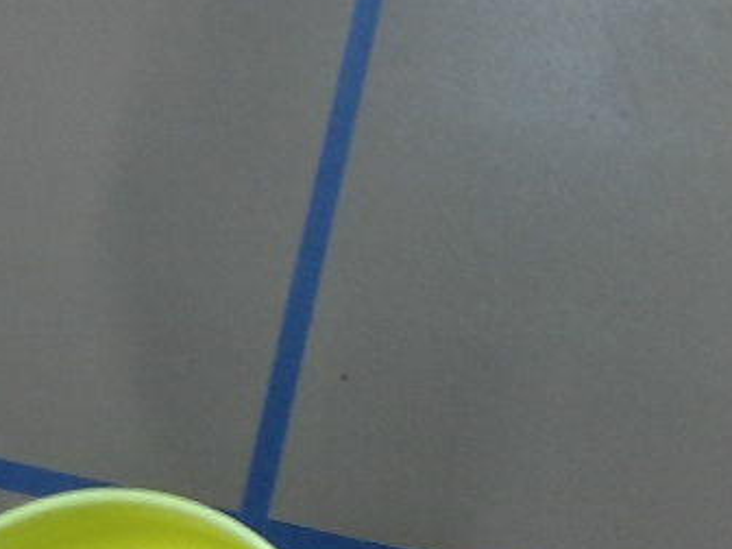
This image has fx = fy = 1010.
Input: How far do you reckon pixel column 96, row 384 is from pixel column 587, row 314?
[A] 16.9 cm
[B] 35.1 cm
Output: [A]
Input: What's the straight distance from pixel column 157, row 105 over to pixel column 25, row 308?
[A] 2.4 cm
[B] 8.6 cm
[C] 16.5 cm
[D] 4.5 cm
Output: [B]
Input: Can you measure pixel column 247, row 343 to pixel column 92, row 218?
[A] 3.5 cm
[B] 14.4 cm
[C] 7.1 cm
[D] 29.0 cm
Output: [C]
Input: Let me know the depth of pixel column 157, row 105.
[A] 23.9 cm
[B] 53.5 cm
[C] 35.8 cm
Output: [C]
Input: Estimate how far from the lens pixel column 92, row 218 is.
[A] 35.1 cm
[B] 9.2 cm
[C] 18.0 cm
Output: [A]
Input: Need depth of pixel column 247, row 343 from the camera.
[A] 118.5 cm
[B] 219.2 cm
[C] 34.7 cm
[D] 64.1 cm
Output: [C]
